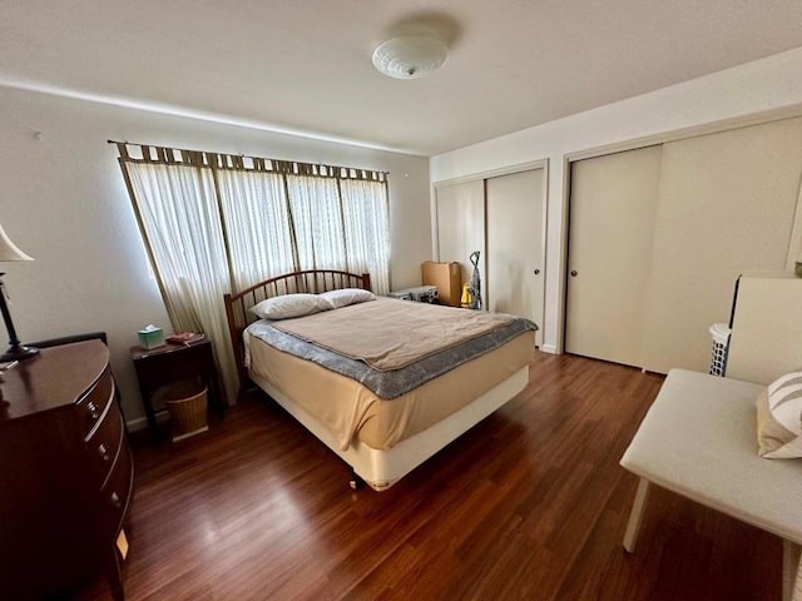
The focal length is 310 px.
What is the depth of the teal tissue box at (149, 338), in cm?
232.6
